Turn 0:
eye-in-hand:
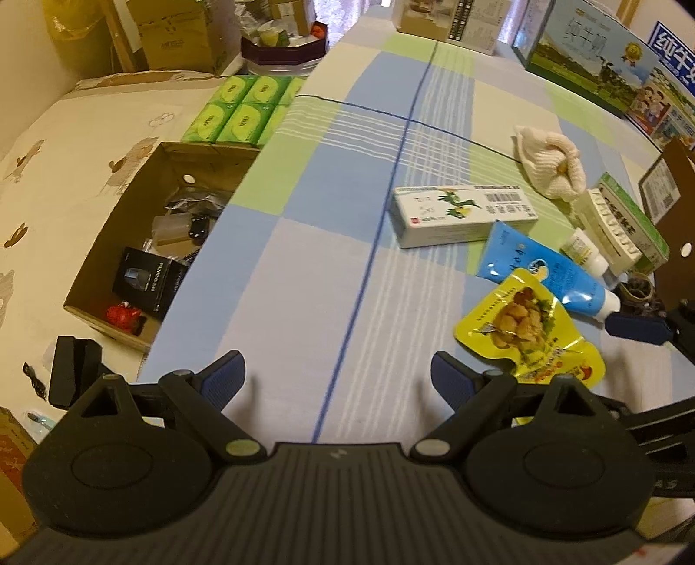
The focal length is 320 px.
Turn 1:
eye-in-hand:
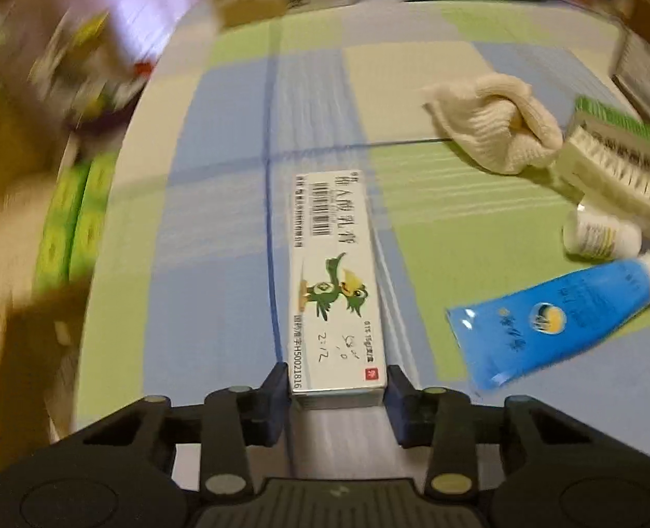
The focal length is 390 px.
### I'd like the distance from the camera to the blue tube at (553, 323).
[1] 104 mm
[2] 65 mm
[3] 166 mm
[3] 166 mm

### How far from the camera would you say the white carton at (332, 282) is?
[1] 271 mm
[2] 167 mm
[2] 167 mm

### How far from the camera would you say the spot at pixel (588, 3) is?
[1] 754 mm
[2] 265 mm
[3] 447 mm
[3] 447 mm

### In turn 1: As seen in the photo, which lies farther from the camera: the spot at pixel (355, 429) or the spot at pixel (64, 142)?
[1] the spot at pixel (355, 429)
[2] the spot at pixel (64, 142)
[2] the spot at pixel (64, 142)

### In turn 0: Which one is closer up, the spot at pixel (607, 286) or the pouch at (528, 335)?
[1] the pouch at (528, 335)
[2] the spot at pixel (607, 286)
[1] the pouch at (528, 335)

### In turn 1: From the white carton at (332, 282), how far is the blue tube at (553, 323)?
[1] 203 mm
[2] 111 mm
[2] 111 mm

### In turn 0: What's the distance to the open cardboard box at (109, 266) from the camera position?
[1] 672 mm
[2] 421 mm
[2] 421 mm

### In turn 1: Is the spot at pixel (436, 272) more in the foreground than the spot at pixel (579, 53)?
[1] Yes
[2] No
[1] Yes

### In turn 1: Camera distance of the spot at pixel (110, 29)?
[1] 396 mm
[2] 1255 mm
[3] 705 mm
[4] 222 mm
[3] 705 mm

